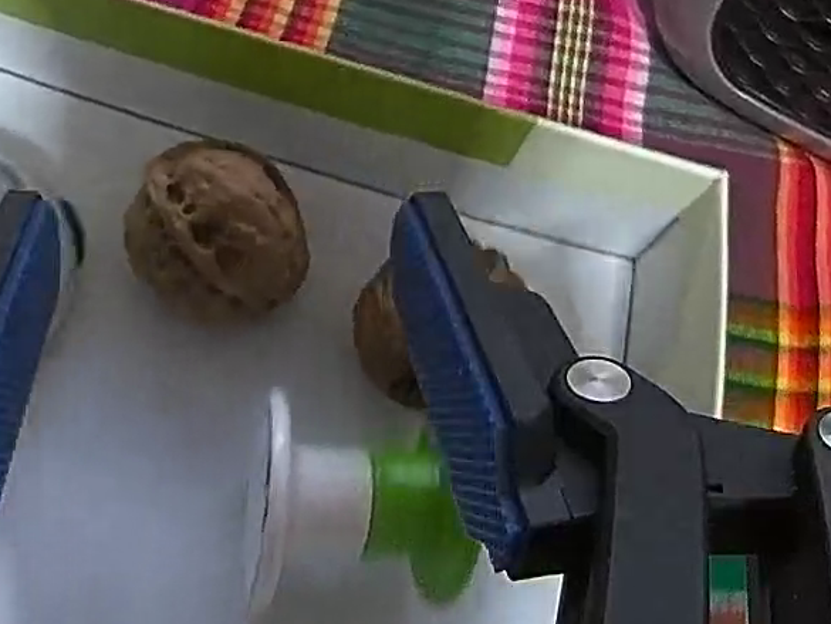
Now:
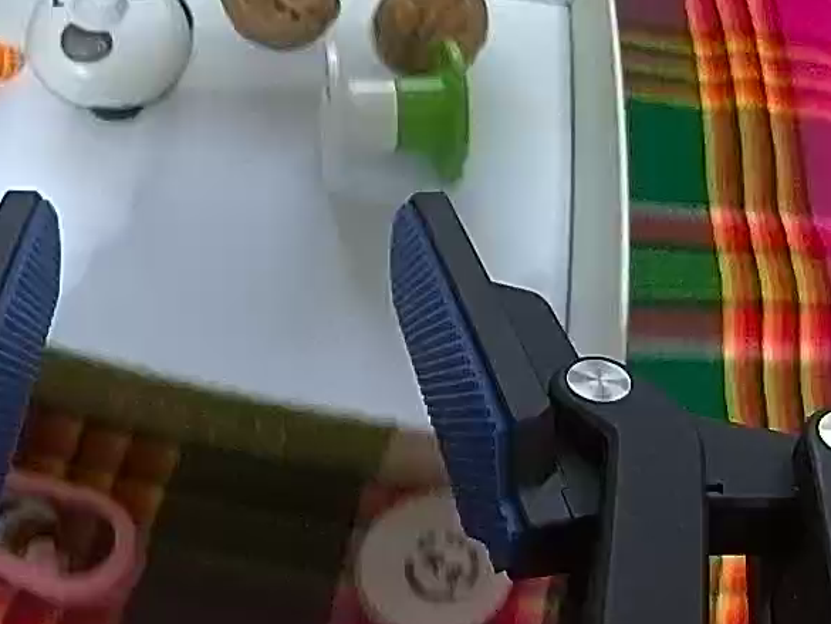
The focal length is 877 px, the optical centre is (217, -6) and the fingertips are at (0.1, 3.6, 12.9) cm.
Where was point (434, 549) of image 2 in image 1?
out of view
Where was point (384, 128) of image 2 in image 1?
[346, 534]
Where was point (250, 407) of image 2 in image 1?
out of view
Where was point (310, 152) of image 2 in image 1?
[233, 517]
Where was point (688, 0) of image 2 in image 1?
[782, 256]
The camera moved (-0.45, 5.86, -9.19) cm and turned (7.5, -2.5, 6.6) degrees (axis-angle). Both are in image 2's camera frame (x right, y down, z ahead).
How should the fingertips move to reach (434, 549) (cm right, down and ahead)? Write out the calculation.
Same point in image 1: out of view, so can't triangulate
Estimated depth ≈ 12.0 cm
Right of the camera ≈ 3.6 cm
Down from the camera ≈ 9.1 cm
Offset = (right, down, depth) - fingertips = (3.6, 9.1, 12.0) - (0.1, 3.6, 12.9) = (3.5, 5.5, -0.9) cm
If I closed now, would that point be between the fingertips? no
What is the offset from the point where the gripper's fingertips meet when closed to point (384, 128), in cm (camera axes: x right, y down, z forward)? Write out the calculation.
Same point in image 1: (346, 534)
Lens distortion: too large to triangulate
Estimated depth ≈ 18.5 cm
Right of the camera = (x - centre x) · depth / focal length = (384 - 217) · 18.5 / 877 = 3.5 cm
Down from the camera = (y - centre y) · depth / focal length = (128 - (-6)) · 18.5 / 877 = 2.8 cm
Offset = (right, down, depth) - fingertips = (3.5, 2.8, 18.5) - (0.1, 3.6, 12.9) = (3.4, -0.8, 5.6) cm
If I closed now, would that point be between the fingertips? no
